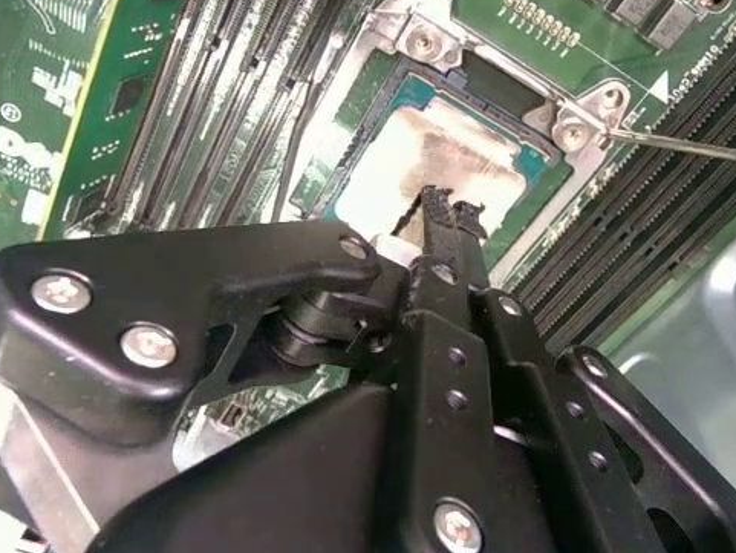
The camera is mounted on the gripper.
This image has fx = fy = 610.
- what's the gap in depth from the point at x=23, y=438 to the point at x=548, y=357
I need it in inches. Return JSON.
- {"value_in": 1.8}
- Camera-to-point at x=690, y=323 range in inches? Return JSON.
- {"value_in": 7.3}
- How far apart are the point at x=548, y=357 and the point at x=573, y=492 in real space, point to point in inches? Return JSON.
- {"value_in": 1.5}
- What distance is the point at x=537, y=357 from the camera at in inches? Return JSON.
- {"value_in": 4.3}
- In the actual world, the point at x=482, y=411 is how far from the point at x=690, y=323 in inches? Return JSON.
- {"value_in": 5.3}
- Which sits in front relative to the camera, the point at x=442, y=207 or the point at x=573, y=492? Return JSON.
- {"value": "point at x=573, y=492"}
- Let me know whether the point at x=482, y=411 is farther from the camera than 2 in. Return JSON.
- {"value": true}
